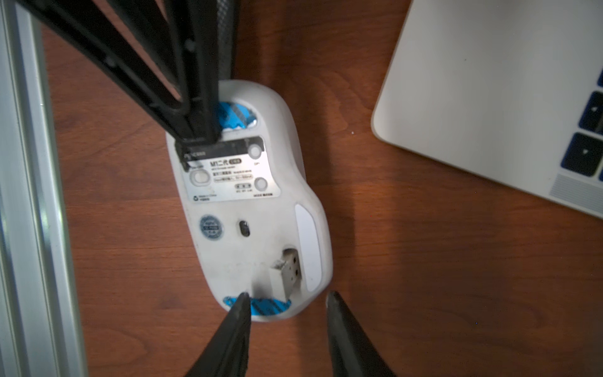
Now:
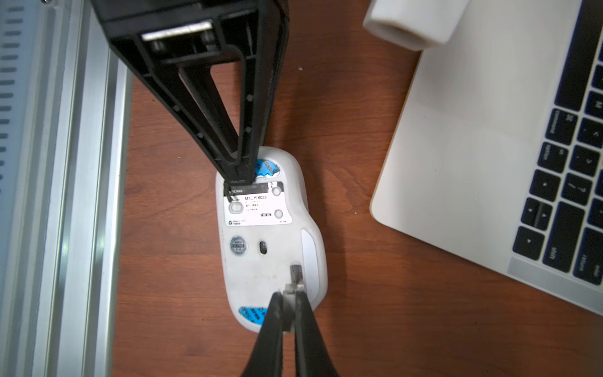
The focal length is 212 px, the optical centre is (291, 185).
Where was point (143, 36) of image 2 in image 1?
out of view
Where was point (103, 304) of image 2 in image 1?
[57, 261]
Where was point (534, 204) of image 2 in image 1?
[600, 100]
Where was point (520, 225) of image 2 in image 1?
[576, 132]
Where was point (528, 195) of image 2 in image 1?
[594, 89]
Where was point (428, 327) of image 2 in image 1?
[439, 265]
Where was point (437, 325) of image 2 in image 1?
[450, 262]
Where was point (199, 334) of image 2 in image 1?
[172, 287]
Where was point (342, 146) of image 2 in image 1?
[333, 40]
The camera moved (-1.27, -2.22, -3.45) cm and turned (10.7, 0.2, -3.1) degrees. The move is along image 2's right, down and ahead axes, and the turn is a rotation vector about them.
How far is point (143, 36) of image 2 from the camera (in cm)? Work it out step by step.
Same point in image 1: out of view, so can't triangulate
Depth ≈ 7.9 cm
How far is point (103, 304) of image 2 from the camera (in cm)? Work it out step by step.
Same point in image 1: (57, 261)
Lens distortion: small, but non-square pixels can throw off triangulation
Depth ≈ 16.3 cm
